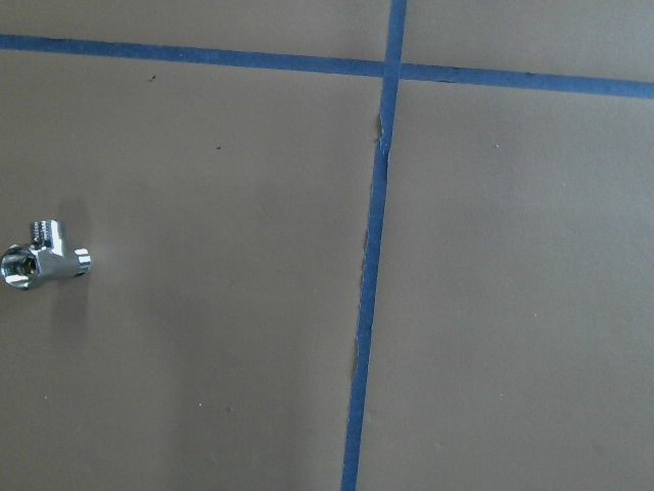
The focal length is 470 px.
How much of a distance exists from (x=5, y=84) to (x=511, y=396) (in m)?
0.41

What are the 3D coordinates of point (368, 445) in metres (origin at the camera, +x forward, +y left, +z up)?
(0.319, -0.027, -0.136)

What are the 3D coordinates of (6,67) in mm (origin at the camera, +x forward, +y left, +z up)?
(326, 223, 123)

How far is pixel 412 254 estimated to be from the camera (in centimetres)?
31.4

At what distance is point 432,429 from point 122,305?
0.23 m

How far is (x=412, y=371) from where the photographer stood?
1.037ft

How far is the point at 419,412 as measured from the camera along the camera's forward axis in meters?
0.32

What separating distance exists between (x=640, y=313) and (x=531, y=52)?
0.603ft

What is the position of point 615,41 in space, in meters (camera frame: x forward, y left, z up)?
(0.303, -0.185, 0.130)

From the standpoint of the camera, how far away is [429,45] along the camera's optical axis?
30.9 centimetres

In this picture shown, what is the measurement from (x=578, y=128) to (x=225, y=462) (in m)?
0.33

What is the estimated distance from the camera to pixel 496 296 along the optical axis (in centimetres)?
31.2

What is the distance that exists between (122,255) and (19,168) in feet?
0.31

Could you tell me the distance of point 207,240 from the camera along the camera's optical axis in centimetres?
32.1

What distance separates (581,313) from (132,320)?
30.2 cm

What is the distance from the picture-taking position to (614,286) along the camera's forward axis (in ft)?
1.01

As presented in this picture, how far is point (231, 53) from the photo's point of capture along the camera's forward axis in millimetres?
316

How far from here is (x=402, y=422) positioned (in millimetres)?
318
